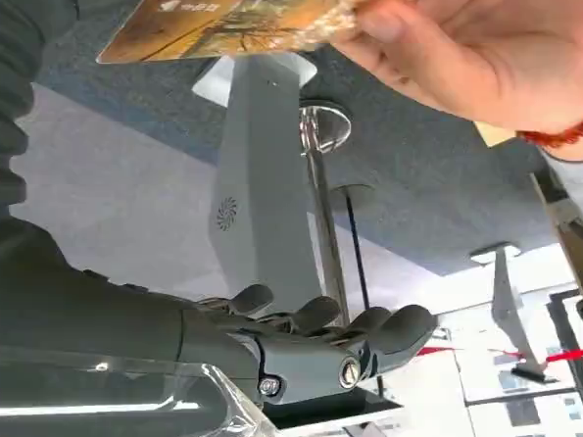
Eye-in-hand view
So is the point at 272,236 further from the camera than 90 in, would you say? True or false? False.
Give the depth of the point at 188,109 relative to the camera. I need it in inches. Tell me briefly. Its depth is about 53 in.
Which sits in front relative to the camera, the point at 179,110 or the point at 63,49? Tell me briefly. The point at 63,49.
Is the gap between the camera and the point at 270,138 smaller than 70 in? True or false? True.
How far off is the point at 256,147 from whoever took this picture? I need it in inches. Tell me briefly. About 41 in.
